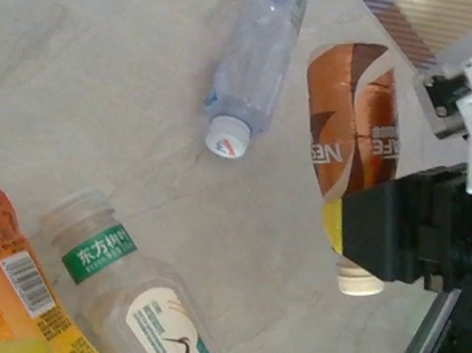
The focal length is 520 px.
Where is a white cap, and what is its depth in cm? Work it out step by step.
Location: (228, 140)
Opposite edges: (208, 131), (249, 143)
Apparent size = √((249 - 208)² + (143 - 131)²) = 43 px
Real size ≈ 3.2 cm
Depth = focal length · real size / apparent size = 520 · 3.2 / 43 = 38.7 cm
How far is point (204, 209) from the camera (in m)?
0.40
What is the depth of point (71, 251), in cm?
29.7
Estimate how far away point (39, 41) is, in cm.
37.1
